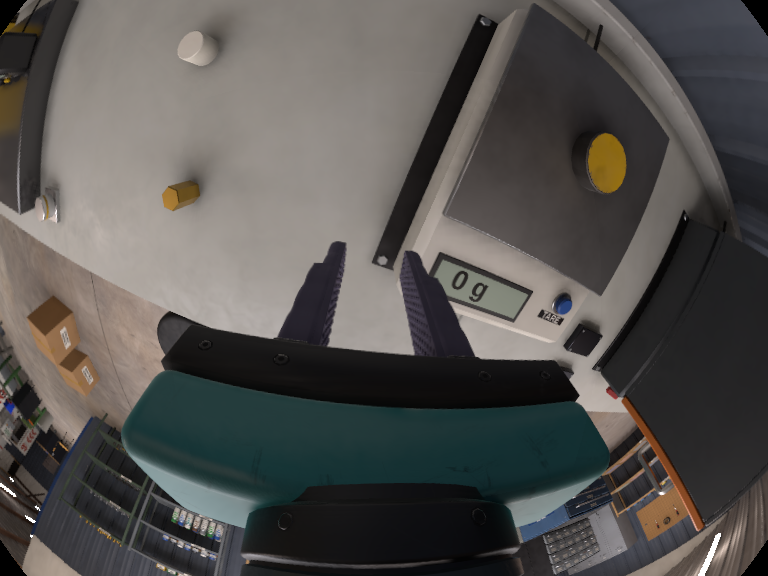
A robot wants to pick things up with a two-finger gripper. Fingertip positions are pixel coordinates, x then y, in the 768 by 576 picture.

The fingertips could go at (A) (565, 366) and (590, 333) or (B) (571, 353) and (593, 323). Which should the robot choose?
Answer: B

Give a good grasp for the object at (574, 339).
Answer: [[570, 355], [594, 321]]

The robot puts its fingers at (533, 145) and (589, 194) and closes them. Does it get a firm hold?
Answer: No

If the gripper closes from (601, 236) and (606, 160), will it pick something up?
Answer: No

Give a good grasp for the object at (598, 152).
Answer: [[592, 201], [594, 120]]

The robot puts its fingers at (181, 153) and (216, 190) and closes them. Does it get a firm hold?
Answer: No

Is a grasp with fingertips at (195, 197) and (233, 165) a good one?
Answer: No

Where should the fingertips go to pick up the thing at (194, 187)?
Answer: [[181, 174], [189, 212]]

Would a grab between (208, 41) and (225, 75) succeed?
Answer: No

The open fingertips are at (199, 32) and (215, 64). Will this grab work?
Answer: Yes

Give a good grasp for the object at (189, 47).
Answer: [[190, 71], [217, 31]]

